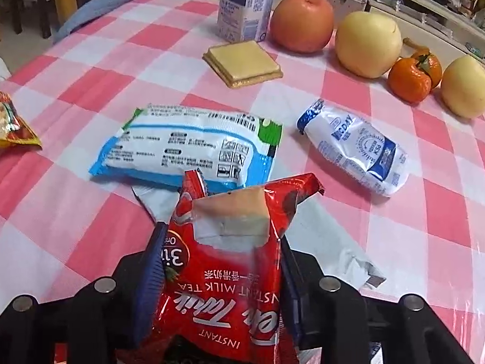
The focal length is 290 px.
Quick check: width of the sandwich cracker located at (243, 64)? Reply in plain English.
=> The width across the sandwich cracker located at (243, 64) works out to 0.064 meters.
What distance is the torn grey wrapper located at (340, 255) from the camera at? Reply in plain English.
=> The z-distance from the camera to the torn grey wrapper located at (340, 255) is 0.136 meters.
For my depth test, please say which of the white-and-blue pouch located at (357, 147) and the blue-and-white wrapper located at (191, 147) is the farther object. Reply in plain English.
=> Between the white-and-blue pouch located at (357, 147) and the blue-and-white wrapper located at (191, 147), the more distant from the lens is the white-and-blue pouch.
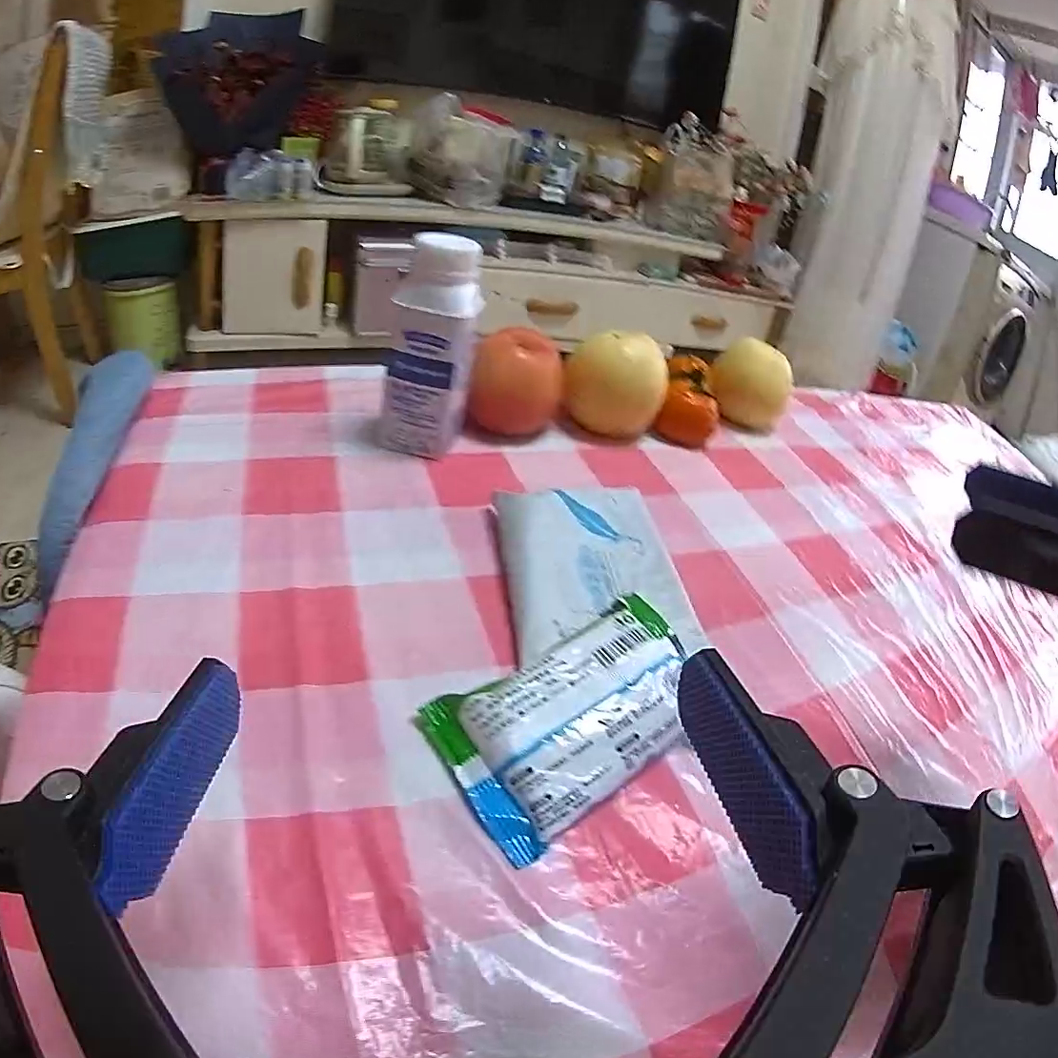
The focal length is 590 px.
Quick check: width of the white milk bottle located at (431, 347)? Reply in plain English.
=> The width across the white milk bottle located at (431, 347) works out to 0.047 meters.
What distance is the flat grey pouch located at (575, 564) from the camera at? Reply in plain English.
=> The z-distance from the camera to the flat grey pouch located at (575, 564) is 0.286 meters.
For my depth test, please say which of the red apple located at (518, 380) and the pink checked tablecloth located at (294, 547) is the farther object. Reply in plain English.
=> Between the red apple located at (518, 380) and the pink checked tablecloth located at (294, 547), the more distant from the lens is the red apple.
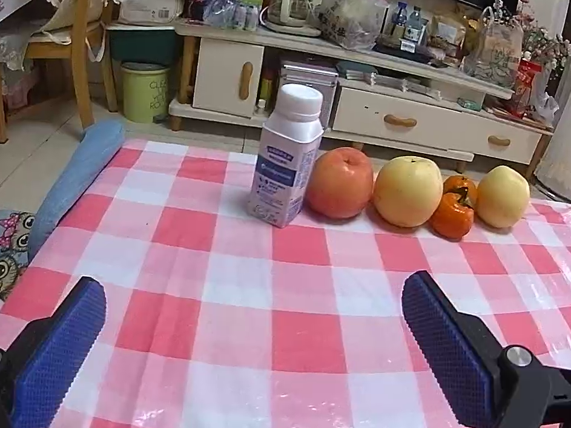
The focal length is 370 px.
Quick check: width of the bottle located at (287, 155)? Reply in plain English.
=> The width across the bottle located at (287, 155) works out to 0.054 meters.
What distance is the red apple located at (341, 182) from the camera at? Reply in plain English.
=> The z-distance from the camera to the red apple located at (341, 182) is 0.369 meters.
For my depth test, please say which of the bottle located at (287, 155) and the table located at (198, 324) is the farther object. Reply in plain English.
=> Between the bottle located at (287, 155) and the table located at (198, 324), the more distant from the lens is the bottle.
